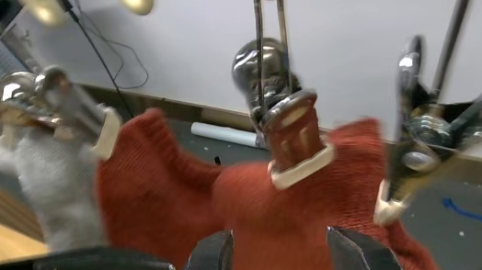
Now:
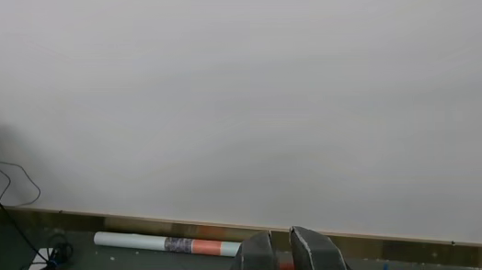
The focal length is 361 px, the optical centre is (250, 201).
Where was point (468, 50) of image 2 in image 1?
out of view
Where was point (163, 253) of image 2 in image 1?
[253, 149]
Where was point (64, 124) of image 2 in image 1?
[174, 6]
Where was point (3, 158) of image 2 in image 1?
[118, 40]
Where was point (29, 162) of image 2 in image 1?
[140, 45]
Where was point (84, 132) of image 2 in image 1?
[192, 16]
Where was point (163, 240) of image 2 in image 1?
[254, 136]
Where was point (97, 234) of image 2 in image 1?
[193, 124]
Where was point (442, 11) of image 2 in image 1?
out of view
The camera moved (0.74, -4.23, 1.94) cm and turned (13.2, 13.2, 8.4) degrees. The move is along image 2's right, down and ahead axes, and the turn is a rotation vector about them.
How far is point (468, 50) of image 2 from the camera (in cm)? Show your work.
In image 1: out of view, so can't triangulate
Depth by eye ≈ 60.6 cm
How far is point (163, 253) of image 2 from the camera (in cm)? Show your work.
In image 1: (253, 149)
Lens distortion: small
Corrected for the turn = (253, 149) rotated by (-13.2, -13.2, -8.4) degrees = (167, 239)
Disparity in y = 239 - 253 = -14 px
Pixels from centre = 239 - 201 = 38 px
Depth = (focal length × move down - pixels from centre × move ahead) / disparity = (361 × (-4.23) - 38 × 1.94) / (-14) = (-1527.03 - 73.72) / (-14) = -1600.75 / (-14) = 114.3 cm
